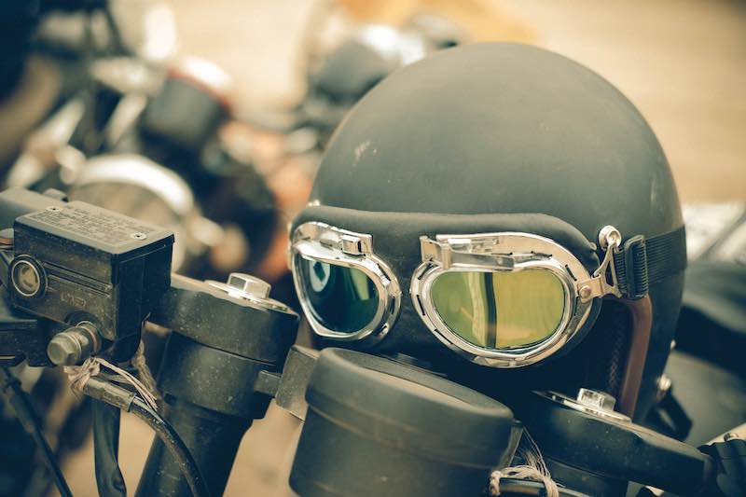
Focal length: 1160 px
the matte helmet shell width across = 22 cm
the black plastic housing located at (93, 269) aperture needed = 7 cm
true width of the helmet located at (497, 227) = 24 cm
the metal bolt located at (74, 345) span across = 2 cm
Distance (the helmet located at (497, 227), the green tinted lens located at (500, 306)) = 5 cm
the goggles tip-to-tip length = 23 cm
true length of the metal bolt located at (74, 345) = 3 cm
